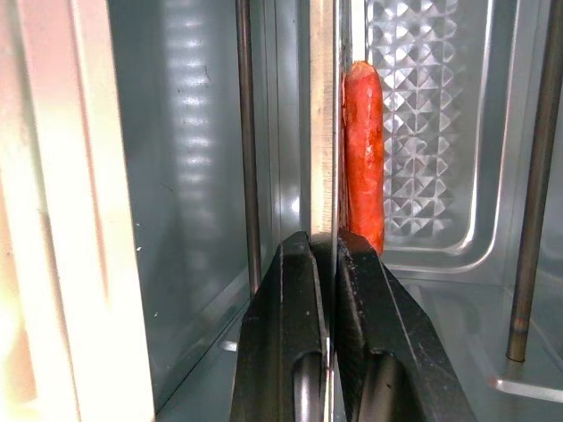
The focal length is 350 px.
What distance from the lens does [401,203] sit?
0.917 ft

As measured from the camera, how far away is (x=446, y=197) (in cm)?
26.9

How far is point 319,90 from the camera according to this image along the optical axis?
7.7 centimetres

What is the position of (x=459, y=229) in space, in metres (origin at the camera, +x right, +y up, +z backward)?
(0.137, -0.014, -0.272)

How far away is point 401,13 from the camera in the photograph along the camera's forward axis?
0.250 metres

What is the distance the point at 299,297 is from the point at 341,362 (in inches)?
0.67

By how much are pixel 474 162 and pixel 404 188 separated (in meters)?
0.052

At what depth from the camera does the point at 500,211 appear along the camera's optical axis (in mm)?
254

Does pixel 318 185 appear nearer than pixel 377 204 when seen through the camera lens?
Yes

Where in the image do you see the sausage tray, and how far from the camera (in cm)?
(325,140), 7.8 cm

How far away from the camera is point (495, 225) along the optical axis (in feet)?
0.844

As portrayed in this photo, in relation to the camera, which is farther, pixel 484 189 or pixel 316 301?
pixel 484 189

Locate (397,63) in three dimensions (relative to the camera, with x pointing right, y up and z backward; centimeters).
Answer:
(8.5, 10.9, -25.9)

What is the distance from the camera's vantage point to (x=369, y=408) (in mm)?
62

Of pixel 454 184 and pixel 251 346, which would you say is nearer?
pixel 251 346

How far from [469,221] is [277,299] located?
0.813 feet

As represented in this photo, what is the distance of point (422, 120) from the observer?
0.263m

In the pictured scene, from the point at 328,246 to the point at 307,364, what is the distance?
28mm
